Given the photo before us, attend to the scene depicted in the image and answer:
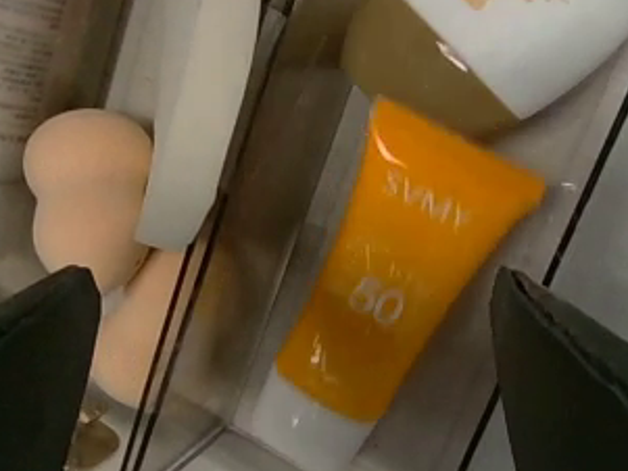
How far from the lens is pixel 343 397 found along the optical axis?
233 mm

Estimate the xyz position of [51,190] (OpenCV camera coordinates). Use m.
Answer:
(-0.075, -0.013, 0.234)

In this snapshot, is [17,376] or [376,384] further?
[376,384]

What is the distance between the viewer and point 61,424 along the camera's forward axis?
0.133 meters

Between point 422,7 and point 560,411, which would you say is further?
point 422,7

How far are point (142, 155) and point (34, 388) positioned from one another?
12.8 centimetres

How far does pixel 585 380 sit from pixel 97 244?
160mm

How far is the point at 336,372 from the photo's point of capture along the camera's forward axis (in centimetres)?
23.0

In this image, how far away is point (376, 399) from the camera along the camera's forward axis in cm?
23.1

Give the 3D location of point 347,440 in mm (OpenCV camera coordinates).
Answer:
(10, 60, 243)

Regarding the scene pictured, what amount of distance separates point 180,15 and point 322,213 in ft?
0.280

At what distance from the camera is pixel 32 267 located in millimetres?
288

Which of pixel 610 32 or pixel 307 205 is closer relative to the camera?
pixel 610 32

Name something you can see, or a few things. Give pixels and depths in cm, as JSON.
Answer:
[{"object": "round puff", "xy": [207, 82], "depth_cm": 17.3}, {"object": "orange tube", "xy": [401, 278], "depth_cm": 21.1}]

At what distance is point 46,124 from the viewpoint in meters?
0.240

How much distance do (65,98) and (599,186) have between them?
163mm

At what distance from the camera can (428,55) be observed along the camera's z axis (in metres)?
0.203

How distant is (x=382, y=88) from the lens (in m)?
0.215
